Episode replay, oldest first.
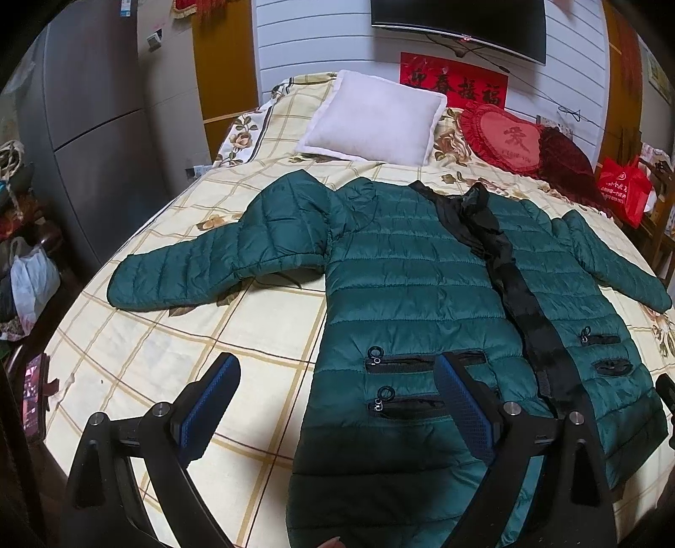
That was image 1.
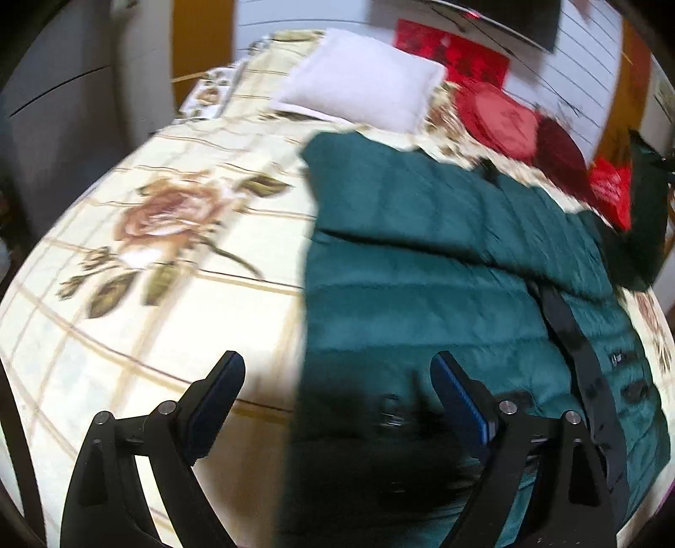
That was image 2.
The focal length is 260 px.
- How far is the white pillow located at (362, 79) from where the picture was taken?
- About 0.518m.
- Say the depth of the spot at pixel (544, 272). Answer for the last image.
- About 0.186m.
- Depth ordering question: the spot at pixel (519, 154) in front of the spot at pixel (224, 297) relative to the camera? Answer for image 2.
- No.
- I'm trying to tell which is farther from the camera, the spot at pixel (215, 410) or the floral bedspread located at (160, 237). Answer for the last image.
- The floral bedspread located at (160, 237).
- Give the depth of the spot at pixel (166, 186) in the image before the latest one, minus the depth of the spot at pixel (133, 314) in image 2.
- 1.146m.
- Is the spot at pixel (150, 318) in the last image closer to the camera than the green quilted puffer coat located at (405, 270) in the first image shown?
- Yes.
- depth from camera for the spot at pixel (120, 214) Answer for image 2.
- About 0.255m.
